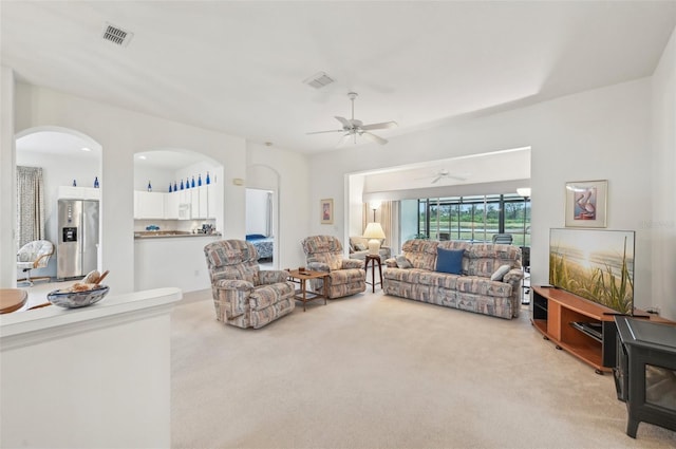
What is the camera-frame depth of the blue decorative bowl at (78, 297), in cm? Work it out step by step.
Opposite edges: (46, 298), (108, 292)
Real span parallel to the image plane ≈ 22.9 cm
Span in pixels = sqrt((108 - 46)^2 + (298 - 292)^2) = 62 px
Focal length ≈ 300 px
Distance from the camera = focal length * real span / span in pixels = 300 * 22.9 / 62 = 110.8 cm
